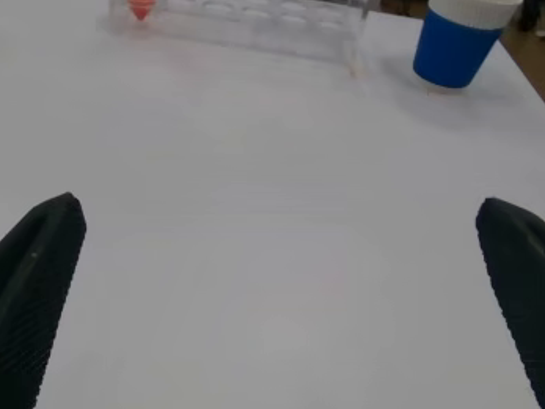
> Identify the one closer to the camera: point [8, 33] or point [365, 195].
point [365, 195]
> Identify the one closer to the camera: point [404, 7] or point [129, 65].
point [129, 65]
> Identify the one closer to the camera: point [272, 173] or point [132, 19].
point [272, 173]
> Tell me the distance from the camera to point [303, 162]. Measure in inches. Roughly is fine.
15
> Quick check: how far is point [404, 7] from point [303, 162]? Measure in inches. Roughly is fine.
111
